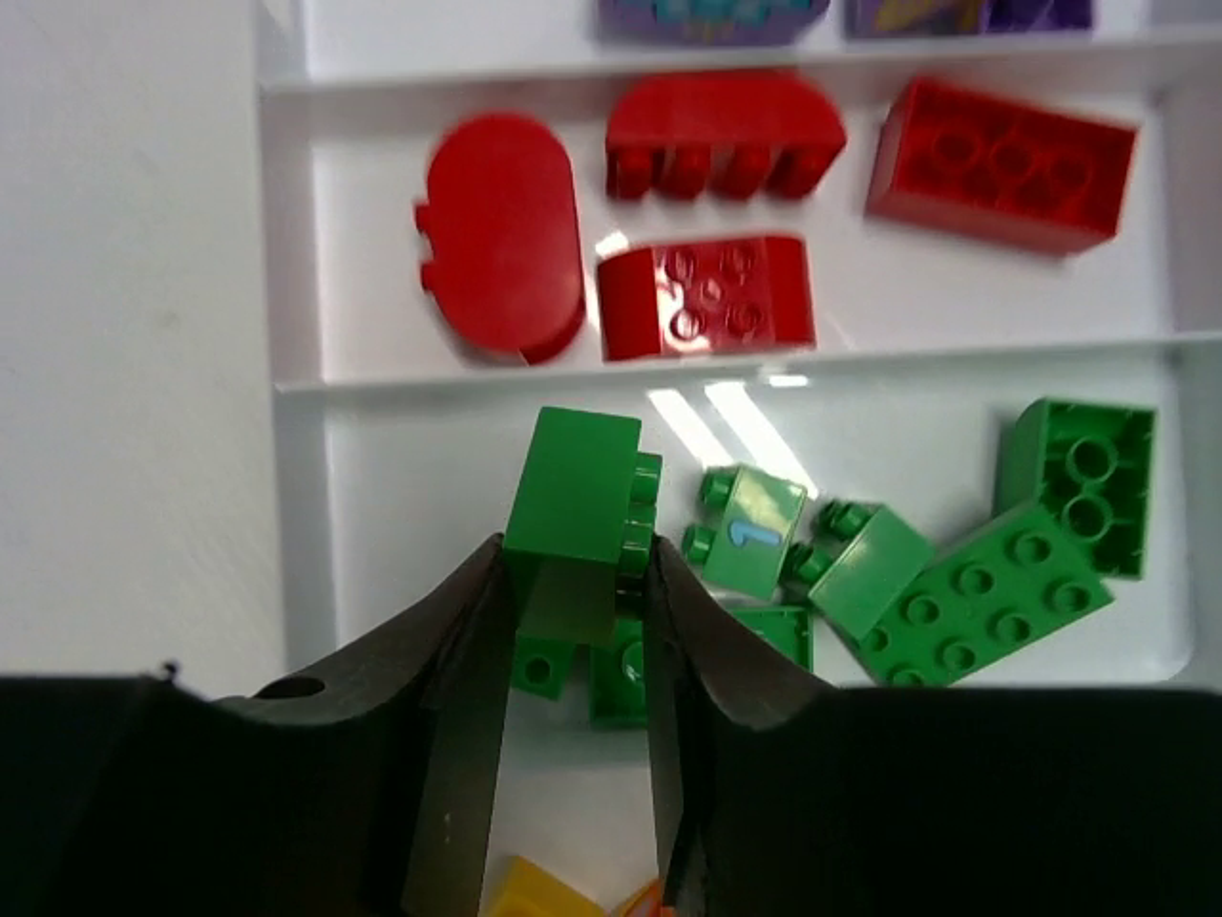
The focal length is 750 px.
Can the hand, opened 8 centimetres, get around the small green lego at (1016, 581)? Yes.
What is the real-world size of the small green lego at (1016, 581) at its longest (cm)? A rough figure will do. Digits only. 6
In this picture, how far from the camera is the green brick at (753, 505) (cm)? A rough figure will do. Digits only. 19
